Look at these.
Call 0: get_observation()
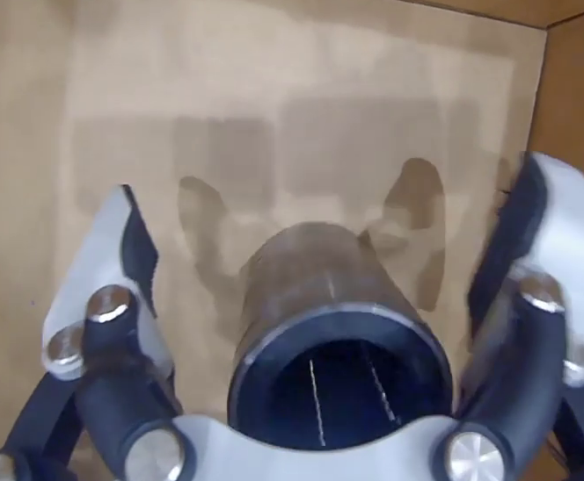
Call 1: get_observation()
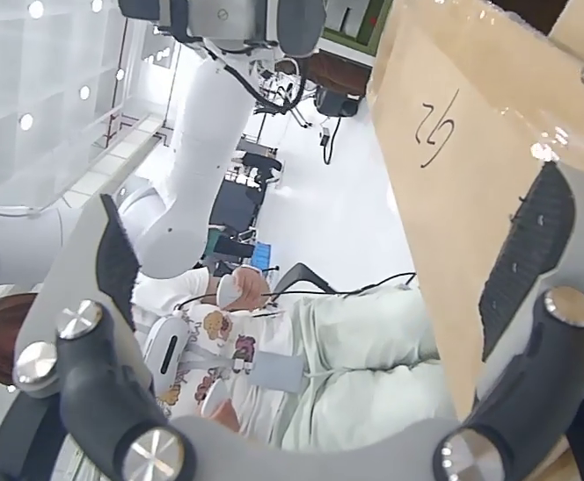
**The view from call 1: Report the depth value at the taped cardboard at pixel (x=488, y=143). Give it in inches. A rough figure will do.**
Roughly 6 inches.

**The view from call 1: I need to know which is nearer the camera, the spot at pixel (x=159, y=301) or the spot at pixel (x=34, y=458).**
The spot at pixel (x=34, y=458) is closer to the camera.

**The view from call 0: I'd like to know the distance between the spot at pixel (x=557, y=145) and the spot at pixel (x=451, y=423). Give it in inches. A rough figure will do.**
That's roughly 5 inches.

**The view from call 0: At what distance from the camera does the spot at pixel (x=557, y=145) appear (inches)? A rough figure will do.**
The camera is 5 inches from the spot at pixel (x=557, y=145).

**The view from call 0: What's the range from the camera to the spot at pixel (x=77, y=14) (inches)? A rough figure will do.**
About 5 inches from the camera.

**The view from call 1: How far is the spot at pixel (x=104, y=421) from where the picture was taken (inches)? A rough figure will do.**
It's 3 inches away.

